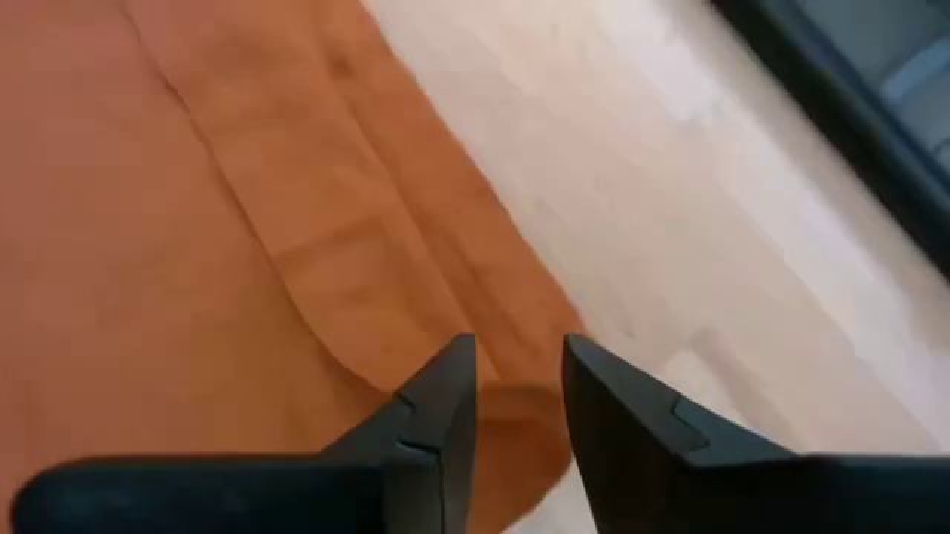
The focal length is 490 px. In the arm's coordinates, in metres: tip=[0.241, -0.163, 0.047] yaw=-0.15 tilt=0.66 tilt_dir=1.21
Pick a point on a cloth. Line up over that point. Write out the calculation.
Cloth: at (261, 239)
Where the gripper would land: (483, 370)
Error right in the picture ≈ -0.074 m
Error up in the picture ≈ 0.041 m
Picture right, in the arm's axes = (cos(yaw), sin(yaw)) = (cos(-0.15), sin(-0.15)) = (0.989, -0.149)
Picture up, in the arm's axes = (-sin(yaw), cos(yaw)) = (0.149, 0.989)
Move = error right × picture right + error up × picture up = -0.074 × (0.989, -0.149) + 0.041 × (0.149, 0.989) = (-0.067, 0.052) m
Goal = tip + move = (0.241, -0.163) + (-0.067, 0.052) = (0.174, -0.111) m
Length of the move = √((-0.067)² + 0.052²) = 0.085 m
Lined up to begin with (within 0.02 m)? 0.085 ≥ 0.02, so no
